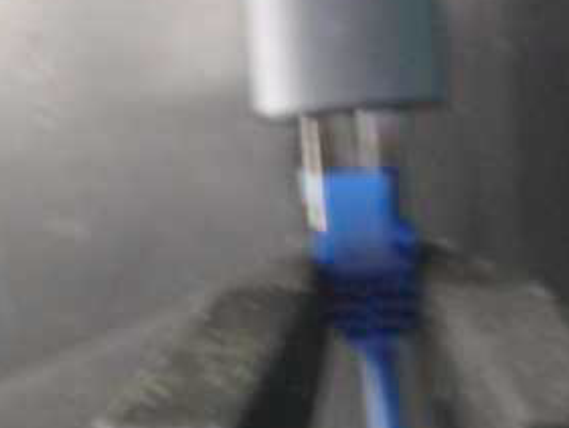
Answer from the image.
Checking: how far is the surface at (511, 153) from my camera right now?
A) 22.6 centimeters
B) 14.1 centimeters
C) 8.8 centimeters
A)
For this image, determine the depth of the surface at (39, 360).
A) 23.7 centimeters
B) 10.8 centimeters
A)
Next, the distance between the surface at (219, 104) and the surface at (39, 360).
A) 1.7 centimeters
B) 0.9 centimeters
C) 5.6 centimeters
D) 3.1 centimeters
C)
